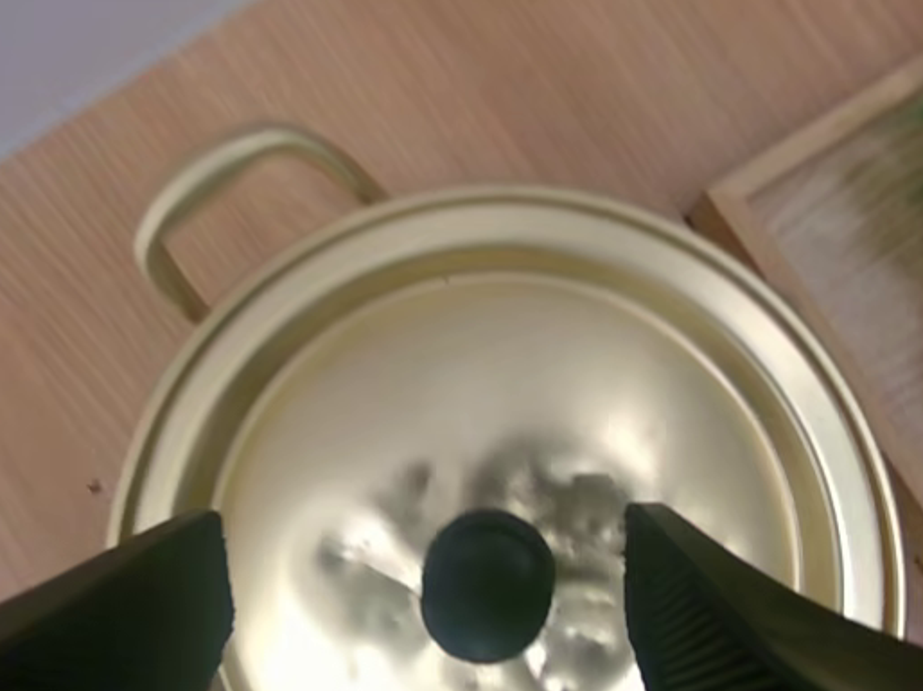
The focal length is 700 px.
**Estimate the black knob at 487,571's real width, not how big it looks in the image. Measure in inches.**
0.9 in

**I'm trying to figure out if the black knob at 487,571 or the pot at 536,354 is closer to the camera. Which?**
The black knob

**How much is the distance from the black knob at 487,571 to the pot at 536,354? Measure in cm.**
5.3 cm

